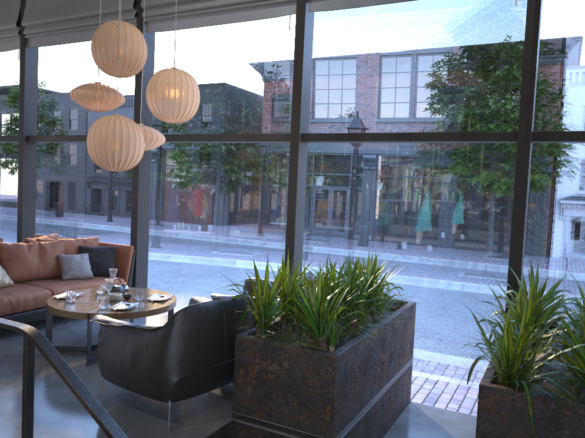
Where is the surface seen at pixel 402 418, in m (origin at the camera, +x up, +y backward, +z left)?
(-1.65, -4.30, -0.90)

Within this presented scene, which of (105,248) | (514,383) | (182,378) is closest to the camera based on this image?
(514,383)

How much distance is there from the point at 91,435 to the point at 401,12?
13.8 ft

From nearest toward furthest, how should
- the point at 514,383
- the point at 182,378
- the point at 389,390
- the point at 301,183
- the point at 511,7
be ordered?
1. the point at 514,383
2. the point at 182,378
3. the point at 389,390
4. the point at 511,7
5. the point at 301,183

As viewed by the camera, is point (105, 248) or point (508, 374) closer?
point (508, 374)

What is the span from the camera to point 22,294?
16.0ft

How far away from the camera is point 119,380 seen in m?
3.31

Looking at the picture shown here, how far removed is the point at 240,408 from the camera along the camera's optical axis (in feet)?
10.9

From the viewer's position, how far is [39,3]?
22.2 feet

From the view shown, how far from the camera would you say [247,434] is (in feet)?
10.8

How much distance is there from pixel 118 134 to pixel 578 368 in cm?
357

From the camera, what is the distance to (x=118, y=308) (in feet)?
13.9

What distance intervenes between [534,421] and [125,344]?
2.36 meters

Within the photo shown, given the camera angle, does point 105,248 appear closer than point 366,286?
No

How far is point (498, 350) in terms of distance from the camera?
2782 millimetres

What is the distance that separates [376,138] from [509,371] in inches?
104

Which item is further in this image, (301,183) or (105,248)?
(105,248)

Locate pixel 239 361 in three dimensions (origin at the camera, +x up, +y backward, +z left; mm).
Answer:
(-906, -3306, 338)

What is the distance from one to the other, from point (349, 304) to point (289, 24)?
2.96m

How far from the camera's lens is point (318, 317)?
317cm

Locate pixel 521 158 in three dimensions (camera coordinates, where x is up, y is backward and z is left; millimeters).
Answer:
(487, -4190, -1841)

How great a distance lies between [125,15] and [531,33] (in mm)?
4387

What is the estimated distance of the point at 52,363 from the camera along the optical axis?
208 cm
